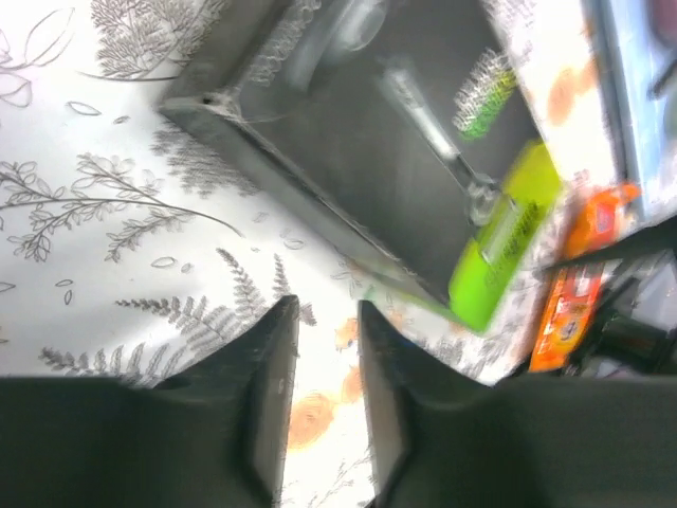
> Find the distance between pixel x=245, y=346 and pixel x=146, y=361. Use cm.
About 9.1 centimetres
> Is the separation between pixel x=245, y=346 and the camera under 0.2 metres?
Yes
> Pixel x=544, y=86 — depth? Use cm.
About 28.5 centimetres
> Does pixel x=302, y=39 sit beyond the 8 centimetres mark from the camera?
Yes
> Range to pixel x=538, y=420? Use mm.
About 31 millimetres
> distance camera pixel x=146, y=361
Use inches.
About 6.6 inches
